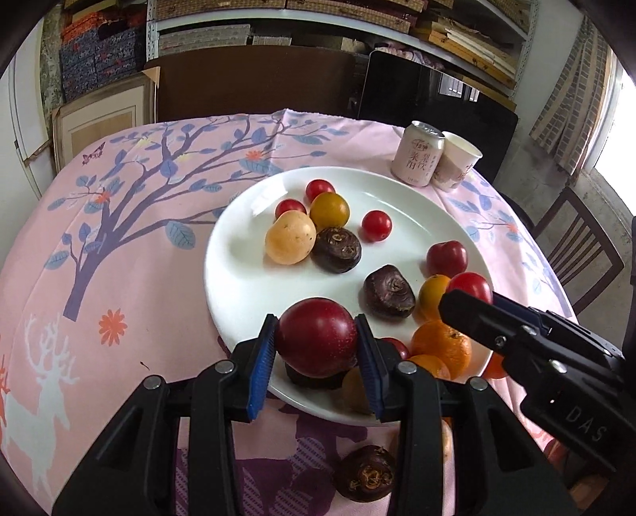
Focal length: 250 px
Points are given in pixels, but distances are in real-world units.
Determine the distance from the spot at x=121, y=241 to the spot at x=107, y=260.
26 millimetres
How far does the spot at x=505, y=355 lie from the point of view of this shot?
73 millimetres
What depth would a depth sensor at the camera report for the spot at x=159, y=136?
331 millimetres
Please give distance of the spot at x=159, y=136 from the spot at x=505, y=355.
513 millimetres
